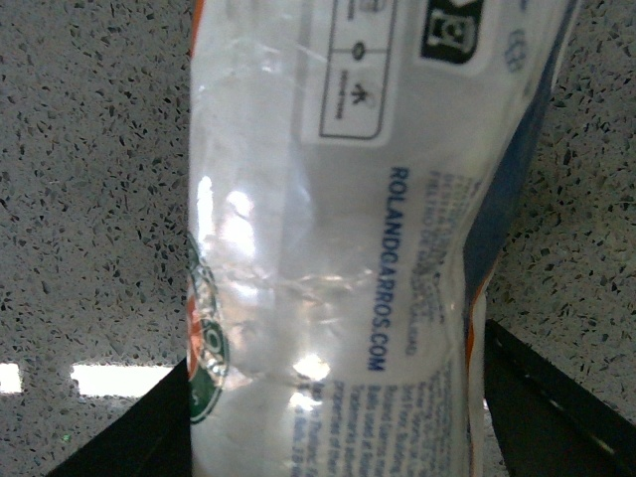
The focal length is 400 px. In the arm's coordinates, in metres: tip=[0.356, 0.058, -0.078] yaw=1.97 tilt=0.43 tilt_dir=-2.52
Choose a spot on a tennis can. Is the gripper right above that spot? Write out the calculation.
Tennis can: pixel (328, 248)
Where the gripper would land: (349, 332)
Offset right in the picture ≈ -0.003 m
Offset up in the picture ≈ 0.025 m
Picture right, in the arm's axes = (cos(yaw), sin(yaw)) = (cos(1.97), sin(1.97)) = (-0.389, 0.921)
Picture up, in the arm's axes = (-sin(yaw), cos(yaw)) = (-0.921, -0.389)
Move = offset right · picture right + offset up · picture up = -0.003 · (-0.389, 0.921) + 0.025 · (-0.921, -0.389) = (-0.022, -0.012) m
New position = tip + move = (0.356, 0.058) + (-0.022, -0.012) = (0.334, 0.046) m
Length of the move = √((-0.022)² + (-0.012)²) = 0.025 m
Lined up (within 0.02 m)? 0.025 ≥ 0.02, so no
